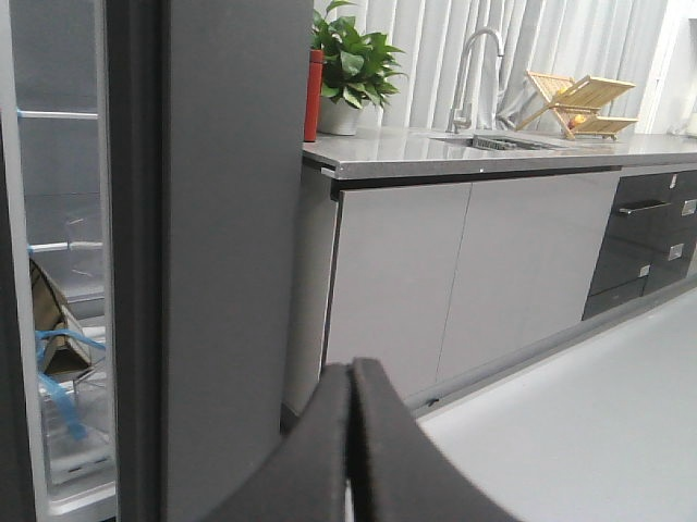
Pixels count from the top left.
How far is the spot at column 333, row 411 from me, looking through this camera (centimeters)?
Close to 9.0 centimetres.

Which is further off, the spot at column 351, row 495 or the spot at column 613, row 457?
My answer is the spot at column 613, row 457.

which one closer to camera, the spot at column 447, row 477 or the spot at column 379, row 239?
Pretty sure it's the spot at column 447, row 477.

